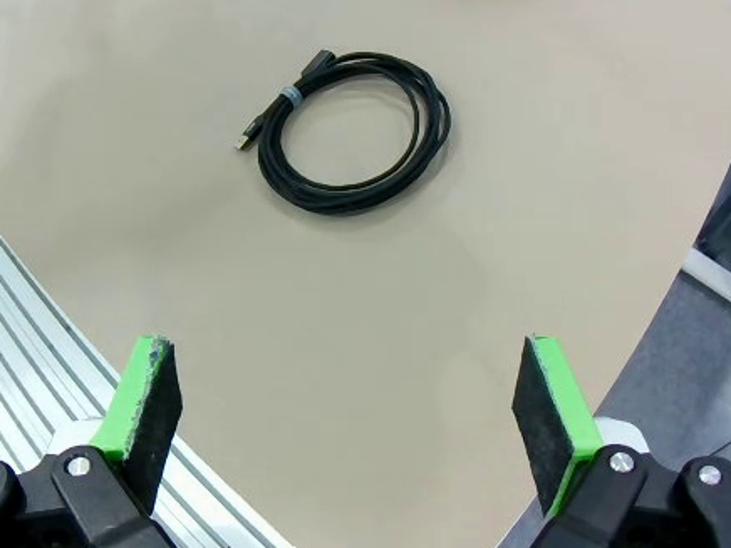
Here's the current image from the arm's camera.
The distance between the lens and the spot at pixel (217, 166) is 48.9 cm.
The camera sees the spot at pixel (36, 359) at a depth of 61.9 cm.
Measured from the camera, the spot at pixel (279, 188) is 45.4 cm away.
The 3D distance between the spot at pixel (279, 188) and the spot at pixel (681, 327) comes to 108.8 cm.
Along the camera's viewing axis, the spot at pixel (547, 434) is 11.5 cm out.
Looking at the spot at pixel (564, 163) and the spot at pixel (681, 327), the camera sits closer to the spot at pixel (564, 163).
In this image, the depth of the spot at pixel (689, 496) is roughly 8.7 cm.
